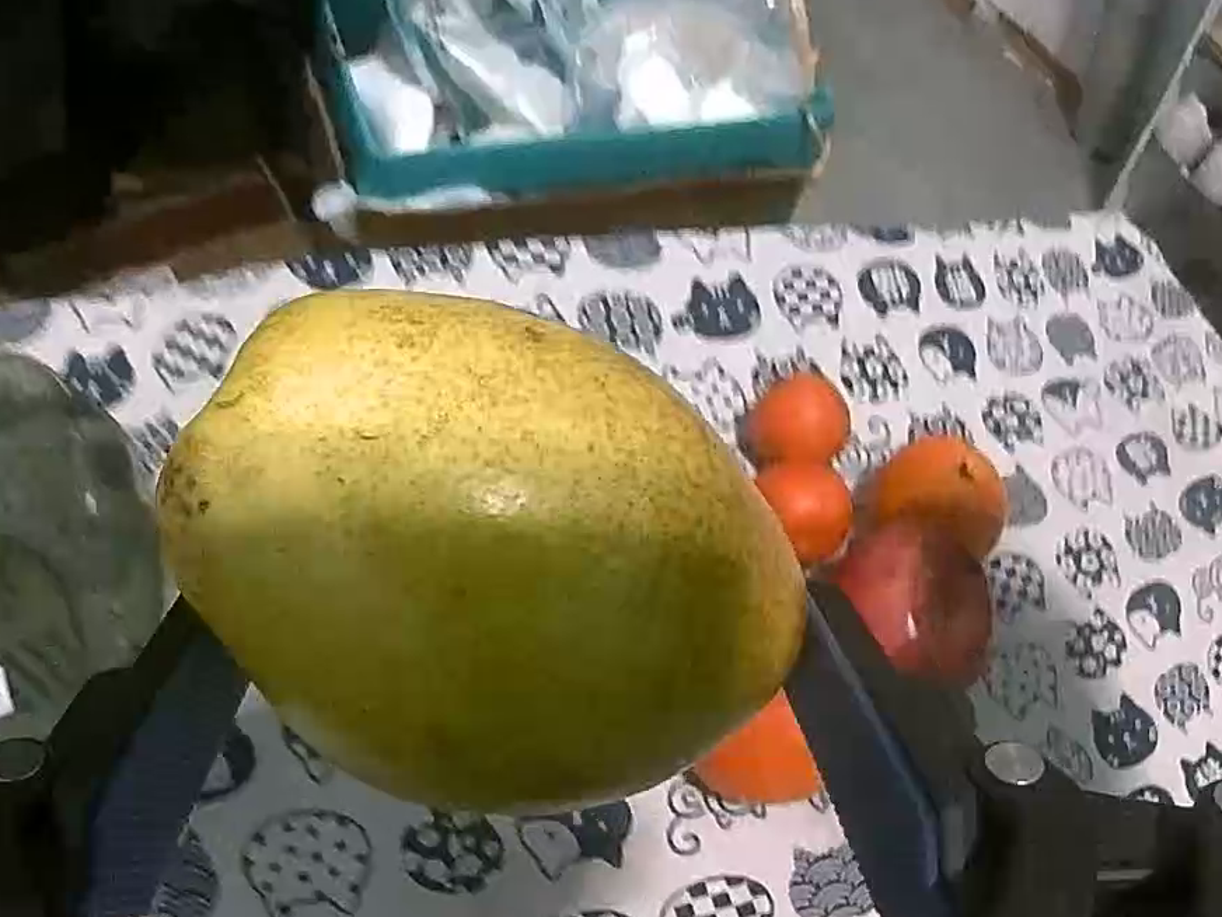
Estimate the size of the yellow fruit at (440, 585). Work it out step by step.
Real span ≈ 5.6 cm
Opposite edges: (297, 729), (651, 375)
Span in the image = √((651 − 297)² + (729 − 375)²) = 501 px
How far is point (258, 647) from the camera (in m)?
0.084
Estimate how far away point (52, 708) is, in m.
0.269
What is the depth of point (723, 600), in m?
0.087
